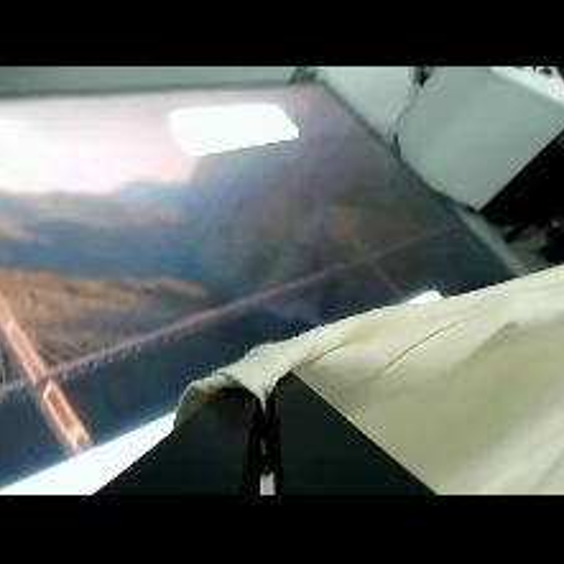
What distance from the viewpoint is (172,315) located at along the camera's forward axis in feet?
2.754

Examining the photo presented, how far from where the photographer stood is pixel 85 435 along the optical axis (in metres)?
0.678

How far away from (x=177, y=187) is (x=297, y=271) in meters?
0.244

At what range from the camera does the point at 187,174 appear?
1.052m

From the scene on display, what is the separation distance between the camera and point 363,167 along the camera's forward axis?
132.6 centimetres

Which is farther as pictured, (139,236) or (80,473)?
(139,236)

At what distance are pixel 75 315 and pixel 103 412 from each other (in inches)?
5.52

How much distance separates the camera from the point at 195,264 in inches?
36.27

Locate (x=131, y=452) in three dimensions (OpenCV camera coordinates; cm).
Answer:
(-17.0, 19.4, 68.6)

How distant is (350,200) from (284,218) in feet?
0.623

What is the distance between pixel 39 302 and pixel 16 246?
0.096 metres

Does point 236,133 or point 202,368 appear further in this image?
point 236,133

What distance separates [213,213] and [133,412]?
40.4 centimetres

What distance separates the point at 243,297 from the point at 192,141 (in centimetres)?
36.1

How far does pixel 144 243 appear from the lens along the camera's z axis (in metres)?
0.903

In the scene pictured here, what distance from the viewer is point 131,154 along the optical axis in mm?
1024

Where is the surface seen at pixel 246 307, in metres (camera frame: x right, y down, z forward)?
(-0.053, 0.038, 0.904)

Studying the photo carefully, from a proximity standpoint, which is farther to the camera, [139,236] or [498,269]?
[498,269]

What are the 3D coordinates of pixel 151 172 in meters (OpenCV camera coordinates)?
(-0.216, -0.183, 1.015)

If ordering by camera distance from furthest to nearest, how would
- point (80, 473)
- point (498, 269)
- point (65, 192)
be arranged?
point (498, 269) > point (65, 192) > point (80, 473)

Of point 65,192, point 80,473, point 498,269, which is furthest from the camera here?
point 498,269

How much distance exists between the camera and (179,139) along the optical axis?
3.637ft

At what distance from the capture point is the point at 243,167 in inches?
44.80
